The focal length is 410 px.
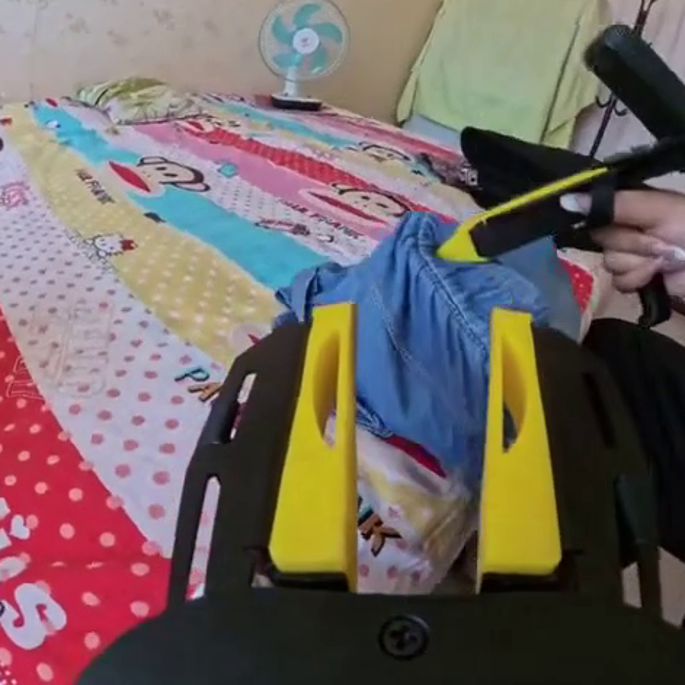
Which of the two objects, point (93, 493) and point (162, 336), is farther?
point (162, 336)

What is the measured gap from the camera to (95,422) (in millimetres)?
238

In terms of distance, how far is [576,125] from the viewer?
186.2 cm

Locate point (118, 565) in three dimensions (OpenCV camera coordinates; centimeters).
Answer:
(-11.2, 10.6, 17.1)

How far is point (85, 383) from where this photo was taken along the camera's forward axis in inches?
10.42

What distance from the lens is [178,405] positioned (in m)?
0.264

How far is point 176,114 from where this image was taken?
1.067 meters

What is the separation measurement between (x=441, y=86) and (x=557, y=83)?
65.0cm

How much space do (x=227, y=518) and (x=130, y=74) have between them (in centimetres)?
163.6

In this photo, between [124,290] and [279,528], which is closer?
[279,528]

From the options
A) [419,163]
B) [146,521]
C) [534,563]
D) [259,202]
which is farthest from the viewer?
[419,163]

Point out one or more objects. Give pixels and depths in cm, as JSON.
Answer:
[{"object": "bed", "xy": [83, 304], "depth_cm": 33.4}]

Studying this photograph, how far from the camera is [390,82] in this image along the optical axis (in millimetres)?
2002

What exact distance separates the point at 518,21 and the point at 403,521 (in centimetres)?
241.1

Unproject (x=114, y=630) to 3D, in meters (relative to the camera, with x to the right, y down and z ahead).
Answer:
(-0.109, 0.128, 0.147)

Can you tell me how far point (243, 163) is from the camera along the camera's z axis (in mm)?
767

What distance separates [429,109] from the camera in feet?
6.746

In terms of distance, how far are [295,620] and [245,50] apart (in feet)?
6.006
